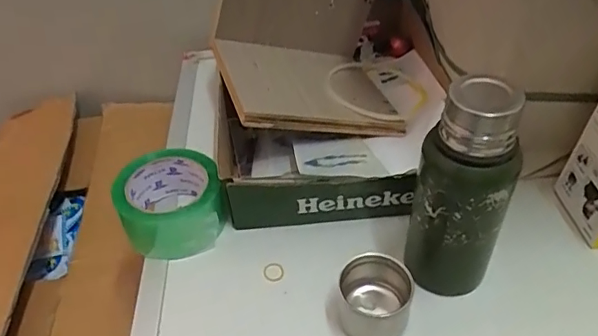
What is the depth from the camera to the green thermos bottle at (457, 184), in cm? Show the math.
Edges: (499, 78), (429, 291)
Actual size across the line of sight ≈ 18.1 cm
Size in pixels = √((499 − 429)² + (291 − 78)²) = 224 px
Focal length ≈ 520 px
Distance = focal length × actual size / size in pixels = 520 × 18.1 / 224 = 42.0 cm
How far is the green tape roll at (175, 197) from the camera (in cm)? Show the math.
Edges: (113, 203), (226, 203)
Actual size across the line of sight ≈ 11.5 cm
Size in pixels = 226 − 113 = 113 px
Distance = focal length × actual size / size in pixels = 520 × 11.5 / 113 = 52.9 cm
